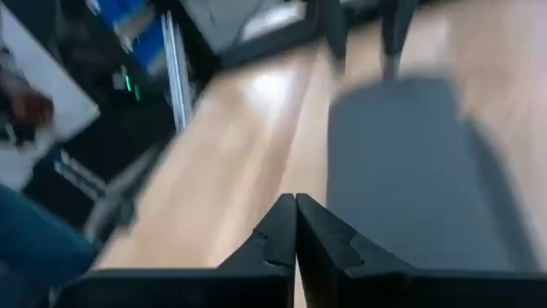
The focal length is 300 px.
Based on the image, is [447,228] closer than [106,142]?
Yes

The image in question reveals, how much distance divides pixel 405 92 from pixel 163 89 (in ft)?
1.465

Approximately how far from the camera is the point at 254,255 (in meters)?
0.062

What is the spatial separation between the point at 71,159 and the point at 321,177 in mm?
2422

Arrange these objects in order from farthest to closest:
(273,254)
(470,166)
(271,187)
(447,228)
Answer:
(271,187) > (470,166) > (447,228) > (273,254)

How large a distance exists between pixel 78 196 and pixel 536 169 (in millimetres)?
2542

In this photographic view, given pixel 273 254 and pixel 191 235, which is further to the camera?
pixel 191 235

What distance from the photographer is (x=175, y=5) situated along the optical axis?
0.430 meters

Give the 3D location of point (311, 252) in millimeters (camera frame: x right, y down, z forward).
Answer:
(10, 26, 80)

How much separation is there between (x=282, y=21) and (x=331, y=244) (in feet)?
1.590

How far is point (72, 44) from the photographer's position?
1.694 feet

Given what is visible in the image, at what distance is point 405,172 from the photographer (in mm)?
184

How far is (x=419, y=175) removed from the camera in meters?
0.181

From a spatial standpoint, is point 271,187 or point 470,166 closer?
point 470,166

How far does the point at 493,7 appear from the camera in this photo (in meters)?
0.280

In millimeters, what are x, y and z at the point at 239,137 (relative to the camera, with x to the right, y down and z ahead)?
(-38, -18, 330)

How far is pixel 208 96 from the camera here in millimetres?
450

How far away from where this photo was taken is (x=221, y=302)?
0.036 meters

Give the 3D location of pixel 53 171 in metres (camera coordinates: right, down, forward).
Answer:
(-1.533, 0.125, 2.027)

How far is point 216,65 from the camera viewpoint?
0.487 metres

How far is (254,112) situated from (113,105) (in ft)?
1.248

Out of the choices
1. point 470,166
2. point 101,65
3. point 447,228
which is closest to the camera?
point 447,228

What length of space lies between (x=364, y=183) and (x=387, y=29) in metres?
0.091
